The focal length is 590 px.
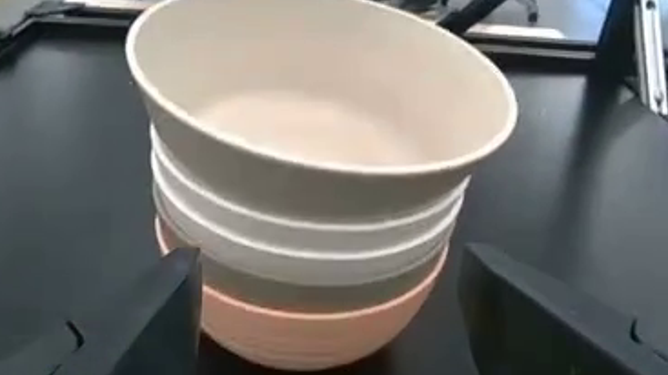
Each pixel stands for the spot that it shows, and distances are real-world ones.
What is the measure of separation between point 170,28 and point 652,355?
264 millimetres

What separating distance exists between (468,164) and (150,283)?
0.155 m

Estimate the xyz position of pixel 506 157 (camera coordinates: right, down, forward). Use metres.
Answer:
(0.157, -0.028, 0.556)

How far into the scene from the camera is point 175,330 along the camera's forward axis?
85 millimetres

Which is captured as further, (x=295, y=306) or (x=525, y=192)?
(x=525, y=192)

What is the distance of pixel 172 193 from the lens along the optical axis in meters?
0.239

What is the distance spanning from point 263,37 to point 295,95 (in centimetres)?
3.9

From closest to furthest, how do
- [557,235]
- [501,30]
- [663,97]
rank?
[557,235]
[663,97]
[501,30]

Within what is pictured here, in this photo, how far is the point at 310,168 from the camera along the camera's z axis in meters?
0.198

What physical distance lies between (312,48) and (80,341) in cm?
28.6

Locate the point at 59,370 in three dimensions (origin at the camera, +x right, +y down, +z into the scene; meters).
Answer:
(-0.029, 0.019, 0.060)

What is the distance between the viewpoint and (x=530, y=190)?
1.669 ft

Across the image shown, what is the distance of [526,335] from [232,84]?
269 mm

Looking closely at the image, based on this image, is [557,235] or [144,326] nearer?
[144,326]

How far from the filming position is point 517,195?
50.1cm

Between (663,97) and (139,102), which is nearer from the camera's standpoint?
(139,102)

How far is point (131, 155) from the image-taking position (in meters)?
0.499

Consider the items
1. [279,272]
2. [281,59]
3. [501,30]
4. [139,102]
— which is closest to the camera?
[279,272]

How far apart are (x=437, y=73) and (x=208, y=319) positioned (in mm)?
166

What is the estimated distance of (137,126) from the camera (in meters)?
0.545

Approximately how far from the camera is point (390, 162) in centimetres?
32.3

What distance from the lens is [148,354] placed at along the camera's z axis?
73 millimetres

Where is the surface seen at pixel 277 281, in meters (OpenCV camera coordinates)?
(-0.023, 0.037, 0.236)
